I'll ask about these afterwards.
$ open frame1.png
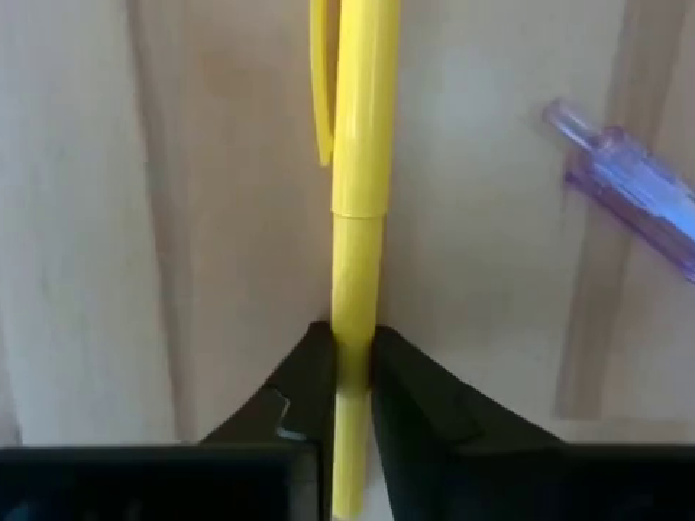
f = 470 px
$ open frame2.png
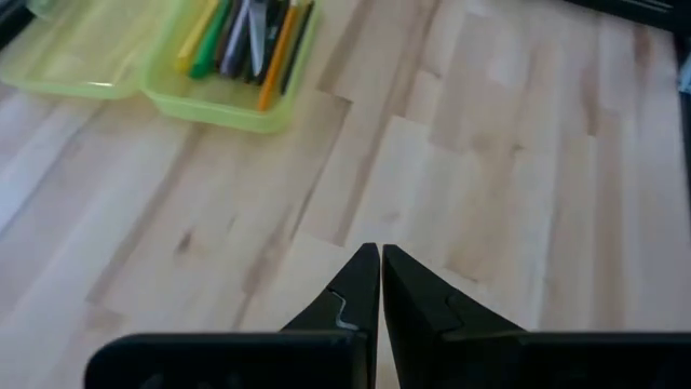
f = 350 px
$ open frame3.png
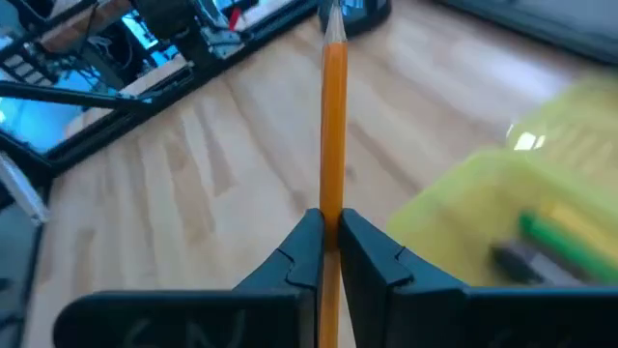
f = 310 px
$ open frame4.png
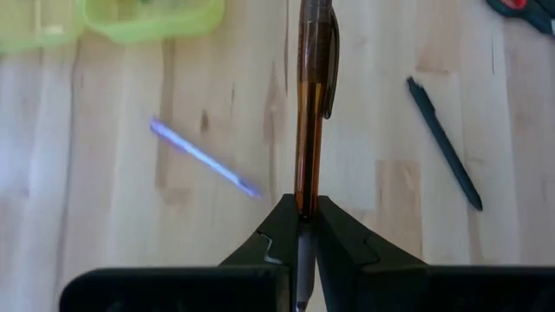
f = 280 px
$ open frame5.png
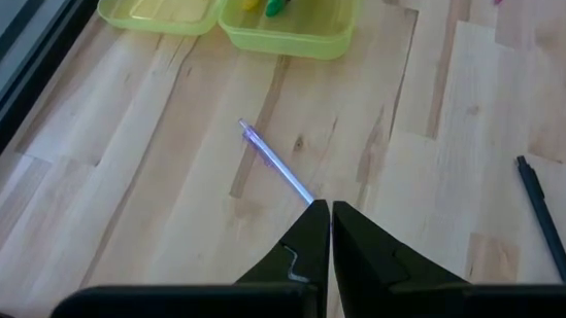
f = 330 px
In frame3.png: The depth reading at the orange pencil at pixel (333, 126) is 9.8 cm.
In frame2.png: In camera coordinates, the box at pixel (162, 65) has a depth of 36.1 cm.
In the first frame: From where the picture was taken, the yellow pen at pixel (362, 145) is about 8.3 cm away.
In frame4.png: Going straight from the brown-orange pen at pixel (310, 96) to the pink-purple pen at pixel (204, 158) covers 20.4 cm.
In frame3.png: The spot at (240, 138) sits 47.1 cm from the camera.
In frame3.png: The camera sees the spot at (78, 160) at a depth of 59.6 cm.
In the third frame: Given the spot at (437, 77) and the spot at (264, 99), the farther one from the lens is the spot at (264, 99).
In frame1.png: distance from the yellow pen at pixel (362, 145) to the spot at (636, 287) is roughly 6.2 cm
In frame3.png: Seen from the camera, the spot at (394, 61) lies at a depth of 45.3 cm.
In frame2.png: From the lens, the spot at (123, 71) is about 36.2 cm away.
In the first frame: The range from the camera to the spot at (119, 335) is 9.2 cm.
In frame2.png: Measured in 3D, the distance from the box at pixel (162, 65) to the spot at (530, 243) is 40.7 cm.
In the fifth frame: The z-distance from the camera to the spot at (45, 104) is 35.4 cm.
